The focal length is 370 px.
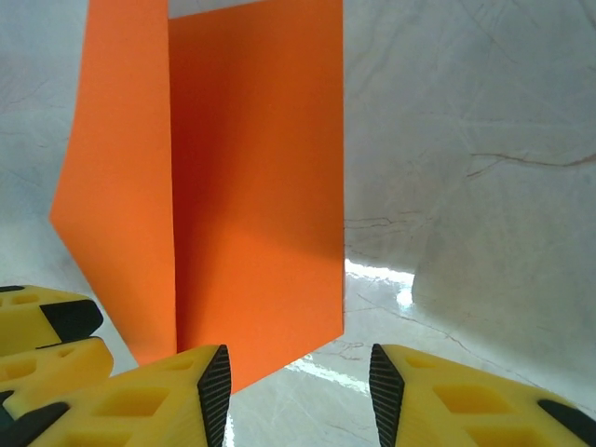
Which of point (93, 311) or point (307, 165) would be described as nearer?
point (307, 165)

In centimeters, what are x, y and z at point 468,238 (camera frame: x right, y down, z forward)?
(4.4, 0.3, 9.1)

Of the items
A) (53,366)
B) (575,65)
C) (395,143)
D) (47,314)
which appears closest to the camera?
(575,65)

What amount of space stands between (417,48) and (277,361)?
11.6cm

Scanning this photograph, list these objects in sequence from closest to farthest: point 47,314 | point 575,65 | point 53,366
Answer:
point 575,65 → point 53,366 → point 47,314

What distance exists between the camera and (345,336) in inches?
4.78

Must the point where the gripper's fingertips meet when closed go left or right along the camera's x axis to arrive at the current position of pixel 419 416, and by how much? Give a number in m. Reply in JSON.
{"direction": "right", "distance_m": 0.019}

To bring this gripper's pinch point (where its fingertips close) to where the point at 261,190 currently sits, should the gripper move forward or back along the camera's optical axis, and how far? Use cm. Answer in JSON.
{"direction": "forward", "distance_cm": 2.5}

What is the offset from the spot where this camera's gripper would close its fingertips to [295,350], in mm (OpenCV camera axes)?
(-1, 11, 42)

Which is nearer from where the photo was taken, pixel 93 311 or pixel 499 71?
pixel 499 71

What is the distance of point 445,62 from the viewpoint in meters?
0.081

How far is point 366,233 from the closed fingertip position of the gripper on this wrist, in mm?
40

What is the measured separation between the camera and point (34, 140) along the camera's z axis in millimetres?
182

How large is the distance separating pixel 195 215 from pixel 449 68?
0.315 ft

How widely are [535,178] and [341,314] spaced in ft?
0.221

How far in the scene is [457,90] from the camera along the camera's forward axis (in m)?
0.081

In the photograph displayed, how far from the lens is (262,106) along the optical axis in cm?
10.8

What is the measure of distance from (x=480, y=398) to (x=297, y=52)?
9.0cm

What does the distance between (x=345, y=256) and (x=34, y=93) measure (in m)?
0.164

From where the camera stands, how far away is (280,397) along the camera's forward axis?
0.149 meters

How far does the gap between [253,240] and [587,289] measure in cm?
9.2

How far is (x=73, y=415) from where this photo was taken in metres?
0.059

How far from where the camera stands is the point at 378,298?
110mm

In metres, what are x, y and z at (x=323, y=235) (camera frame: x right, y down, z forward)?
(0.009, 0.003, 0.112)

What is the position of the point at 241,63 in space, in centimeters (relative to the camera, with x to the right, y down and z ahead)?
(-1.5, -4.7, 10.7)

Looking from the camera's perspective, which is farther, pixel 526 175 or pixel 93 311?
pixel 93 311

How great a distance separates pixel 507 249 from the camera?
0.285 ft
